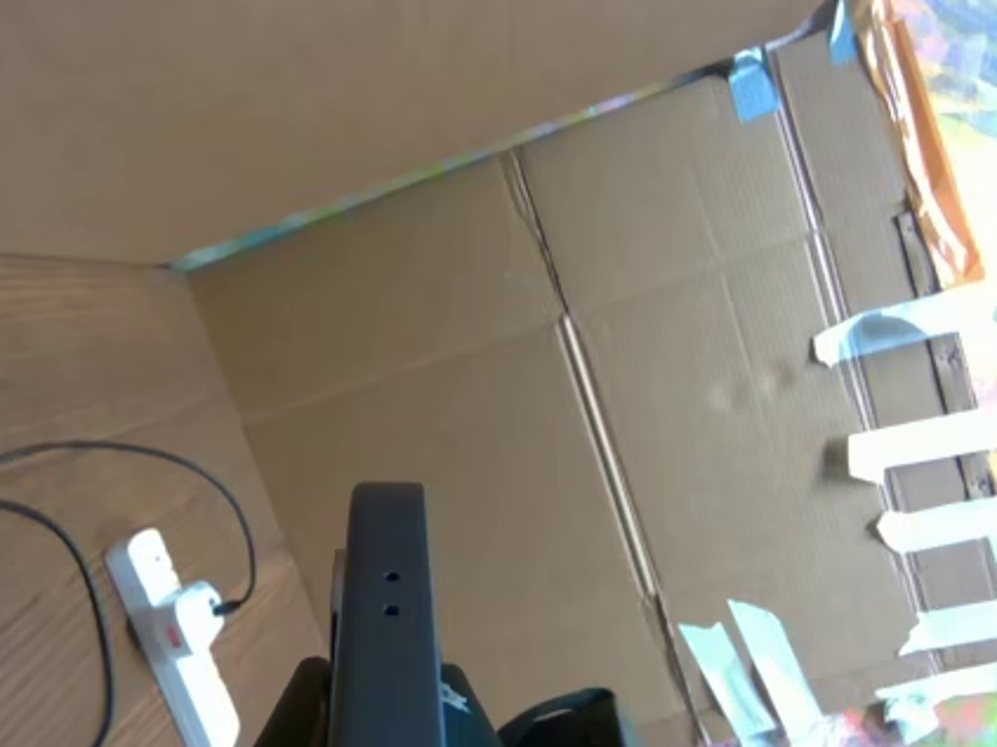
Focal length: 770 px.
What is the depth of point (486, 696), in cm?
102.6
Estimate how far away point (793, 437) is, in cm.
92.1
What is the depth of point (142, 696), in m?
0.613
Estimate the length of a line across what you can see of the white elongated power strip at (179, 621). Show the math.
Real size ≈ 20.5 cm
Edges: (141, 534), (234, 743)
Size in the image = √((234 − 141)² + (743 − 534)²) = 229 px
